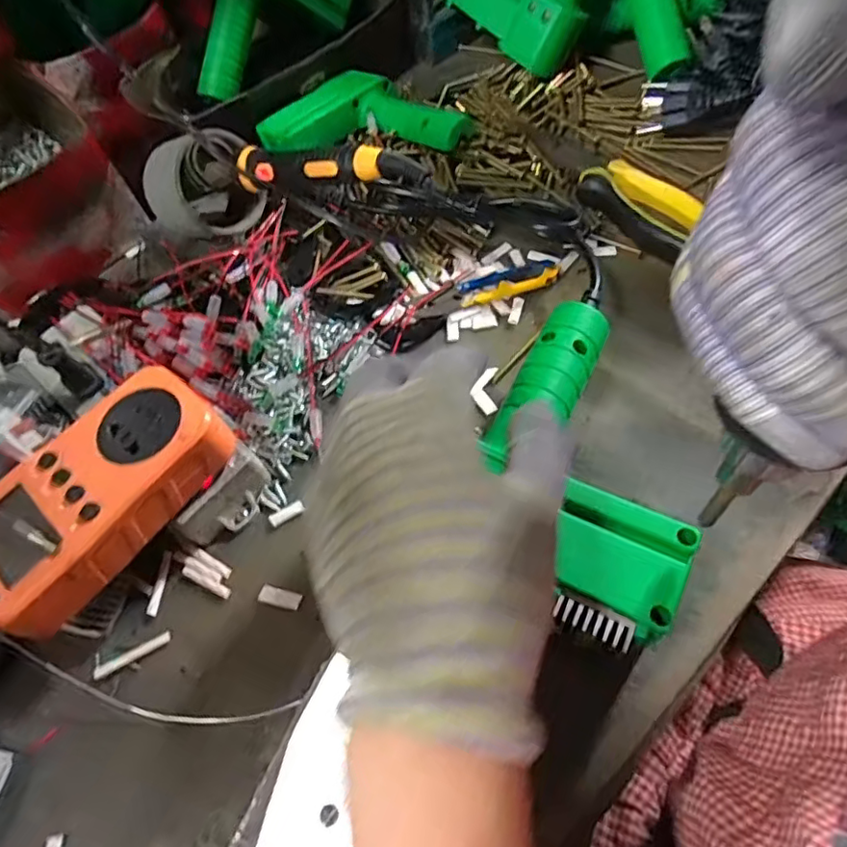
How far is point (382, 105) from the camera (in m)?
0.447
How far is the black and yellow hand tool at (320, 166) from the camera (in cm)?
31.6
